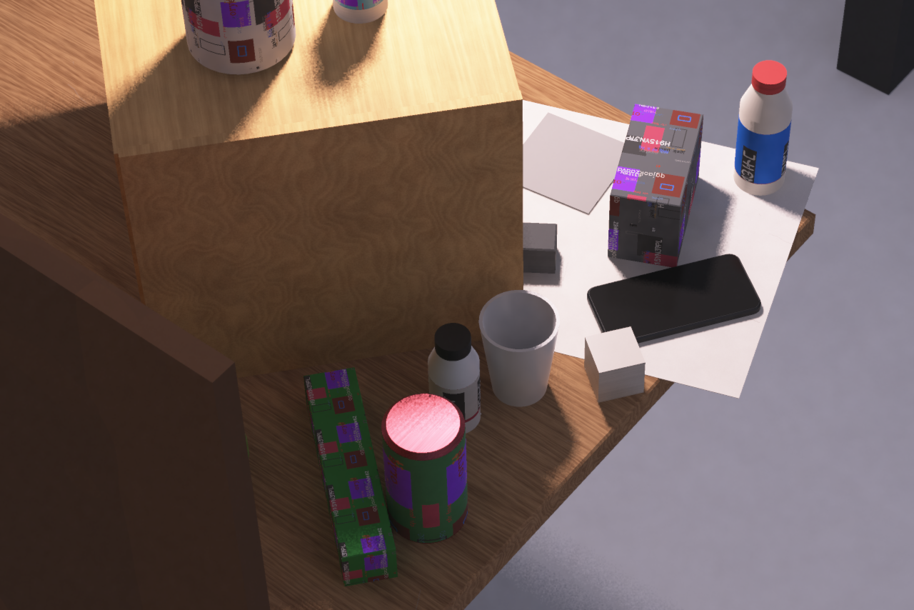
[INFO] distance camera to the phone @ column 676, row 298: 2.2m
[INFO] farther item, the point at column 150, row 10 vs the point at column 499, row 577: the point at column 499, row 577
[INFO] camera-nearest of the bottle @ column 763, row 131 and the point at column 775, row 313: the bottle @ column 763, row 131
